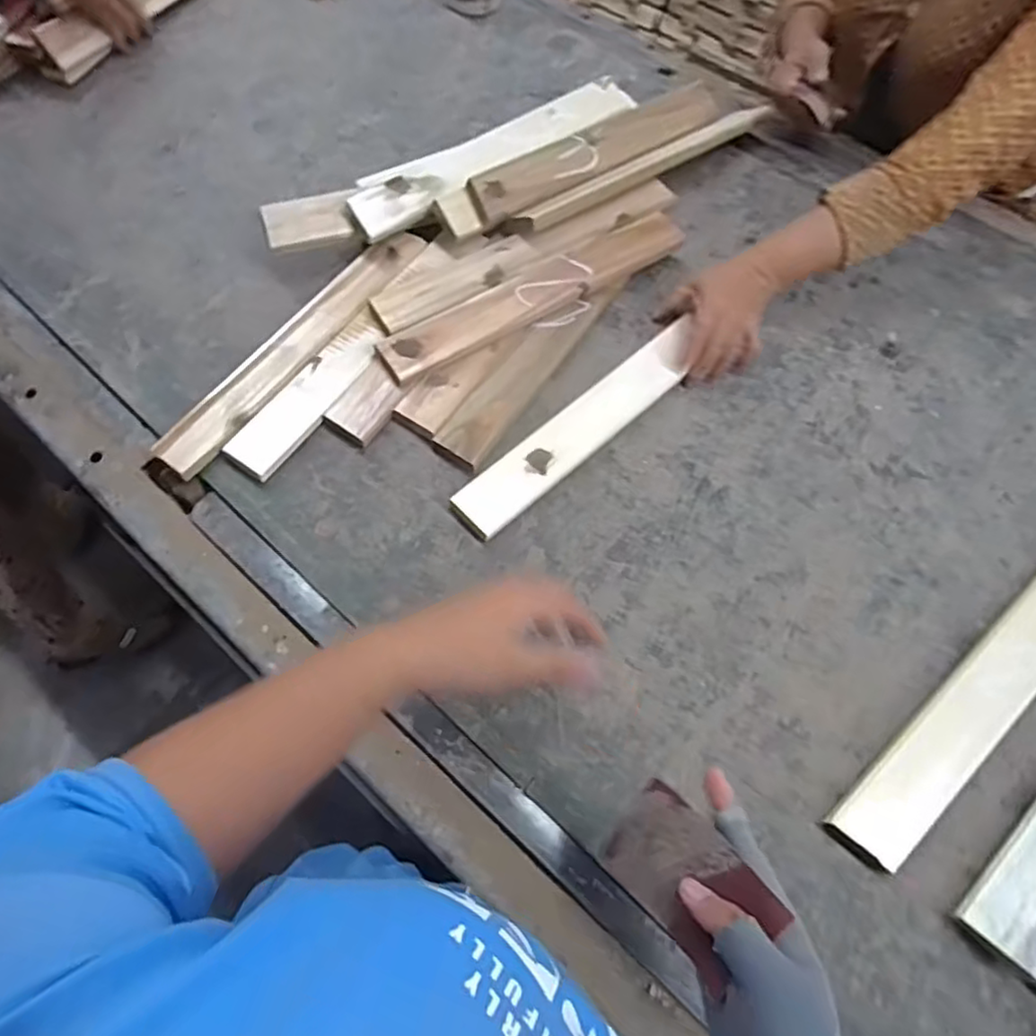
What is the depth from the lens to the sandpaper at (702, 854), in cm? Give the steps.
Edges: (642, 787), (776, 938)
True size parallel to the image plane ≈ 11.8 cm
Size in pixels = sqrt((776 - 642)^2 + (938 - 787)^2) = 202 px
Focal length ≈ 660 px
Depth = focal length * true size / size in pixels = 660 * 11.8 / 202 = 38.6 cm
